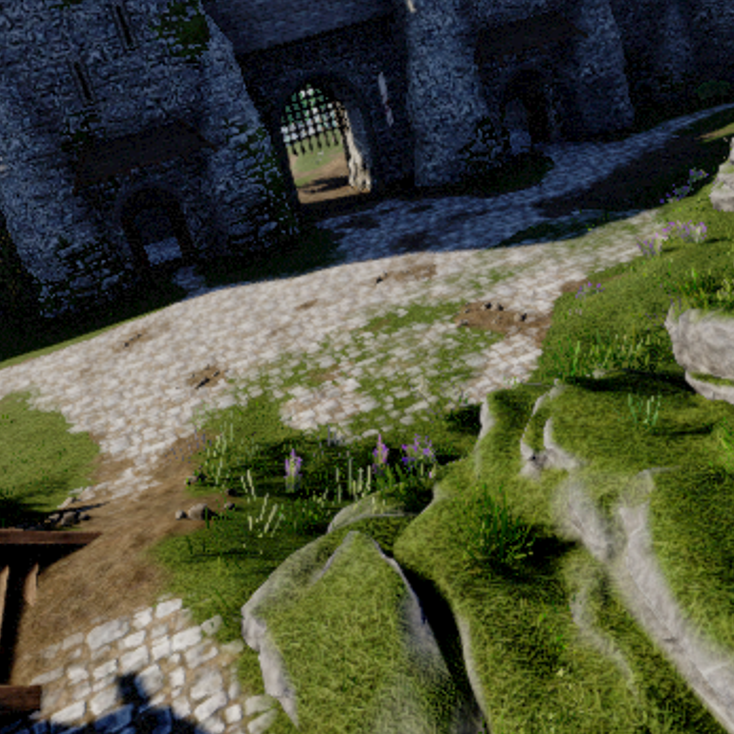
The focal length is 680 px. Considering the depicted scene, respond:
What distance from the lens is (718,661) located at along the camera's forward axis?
5.41m

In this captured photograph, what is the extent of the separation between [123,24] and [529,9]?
64.8 feet

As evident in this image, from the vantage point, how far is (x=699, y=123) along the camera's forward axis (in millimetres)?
32102

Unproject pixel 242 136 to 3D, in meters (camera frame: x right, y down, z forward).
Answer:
(-5.58, -10.29, 28.71)

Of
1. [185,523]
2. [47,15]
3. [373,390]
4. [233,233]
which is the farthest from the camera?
[233,233]

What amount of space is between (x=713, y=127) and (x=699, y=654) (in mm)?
31505

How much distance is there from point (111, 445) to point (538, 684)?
1272 cm

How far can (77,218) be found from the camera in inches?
1070

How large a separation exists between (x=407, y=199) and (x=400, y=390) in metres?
19.0

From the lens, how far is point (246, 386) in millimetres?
17639

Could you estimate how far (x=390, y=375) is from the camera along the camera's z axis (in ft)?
54.0

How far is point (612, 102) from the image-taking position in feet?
116

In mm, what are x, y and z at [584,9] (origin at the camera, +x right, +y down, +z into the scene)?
(10943, -18139, 33211)

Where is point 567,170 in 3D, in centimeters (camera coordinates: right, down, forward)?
(892, -894, 3027)

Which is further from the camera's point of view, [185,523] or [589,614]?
[185,523]

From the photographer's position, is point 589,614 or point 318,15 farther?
point 318,15

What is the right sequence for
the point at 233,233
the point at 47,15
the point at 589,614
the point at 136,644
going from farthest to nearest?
the point at 233,233 > the point at 47,15 > the point at 136,644 > the point at 589,614

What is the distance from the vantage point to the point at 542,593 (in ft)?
23.3

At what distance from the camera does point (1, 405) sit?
20.3 m

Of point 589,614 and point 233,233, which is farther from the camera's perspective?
point 233,233

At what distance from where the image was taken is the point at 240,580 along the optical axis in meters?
8.70

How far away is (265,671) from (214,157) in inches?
1004

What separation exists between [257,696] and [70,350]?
19.0m
